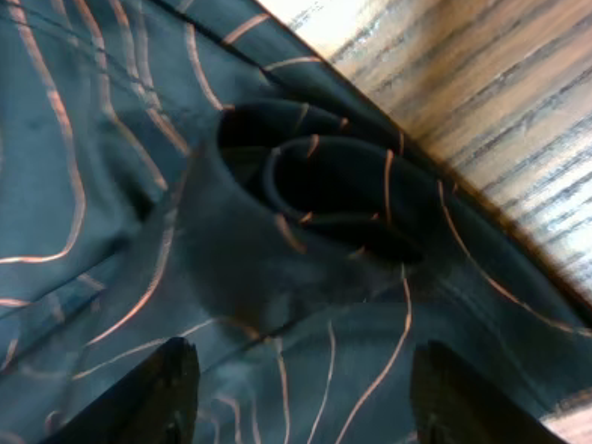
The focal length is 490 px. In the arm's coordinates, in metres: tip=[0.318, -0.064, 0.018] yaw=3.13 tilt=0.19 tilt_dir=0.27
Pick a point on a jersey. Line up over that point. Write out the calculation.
Jersey: pixel (323, 196)
Where the gripper would land: (320, 290)
Error right in the picture ≈ 0.000 m
Error up in the picture ≈ 0.023 m
Picture right, in the arm's axes = (cos(yaw), sin(yaw)) = (cos(3.13), sin(3.13)) = (-1.000, 0.012)
Picture up, in the arm's axes = (-sin(yaw), cos(yaw)) = (-0.012, -1.000)
Move = error right * picture right + error up * picture up = 0.000 * (-1.000, 0.012) + 0.023 * (-0.012, -1.000) = (0.000, -0.023) m
Target = tip + move = (0.318, -0.064) + (0.000, -0.023) = (0.318, -0.087) m
Length of the move = sqrt(0.000^2 + (-0.023)^2) = 0.023 m
Already lined up (within 0.02 m)? 0.023 >= 0.02, so no
